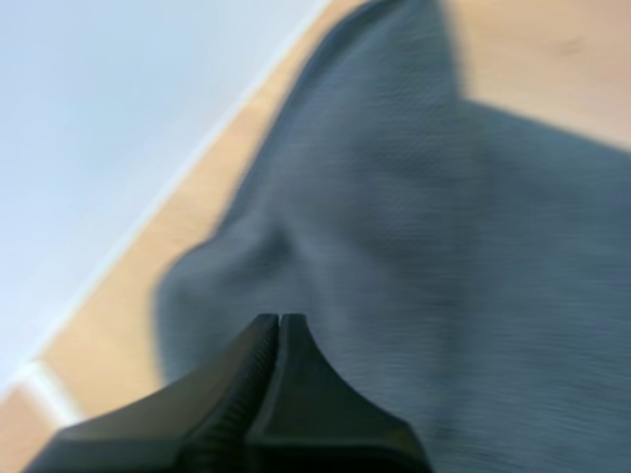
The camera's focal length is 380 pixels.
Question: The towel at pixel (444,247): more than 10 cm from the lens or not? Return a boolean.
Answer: true

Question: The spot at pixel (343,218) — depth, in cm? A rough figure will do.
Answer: roughly 20 cm

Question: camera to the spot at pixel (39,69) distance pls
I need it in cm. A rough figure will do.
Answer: roughly 14 cm

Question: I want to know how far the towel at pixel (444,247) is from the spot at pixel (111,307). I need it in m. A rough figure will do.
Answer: roughly 0.19 m

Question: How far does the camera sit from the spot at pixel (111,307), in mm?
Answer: roughly 220 mm

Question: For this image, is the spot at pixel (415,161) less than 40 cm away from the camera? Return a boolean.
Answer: true

